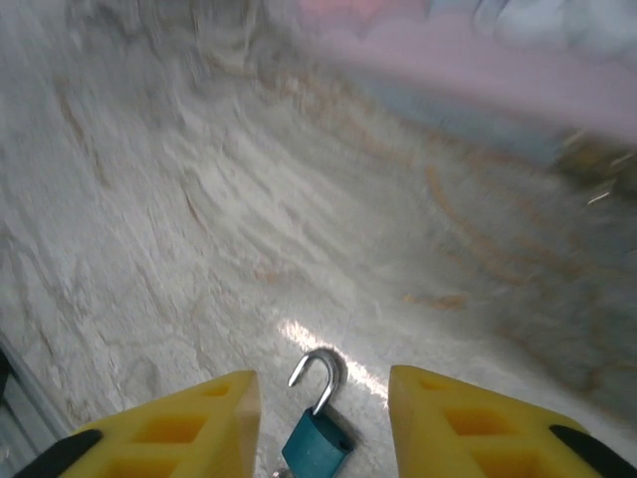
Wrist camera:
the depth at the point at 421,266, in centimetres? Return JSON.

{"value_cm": 14.7}

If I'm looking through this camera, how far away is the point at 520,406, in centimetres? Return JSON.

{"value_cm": 7.0}

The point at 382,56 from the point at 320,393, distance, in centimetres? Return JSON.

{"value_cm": 14.3}

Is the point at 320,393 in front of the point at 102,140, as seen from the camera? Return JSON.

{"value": true}

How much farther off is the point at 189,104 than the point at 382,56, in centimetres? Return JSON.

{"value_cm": 6.2}

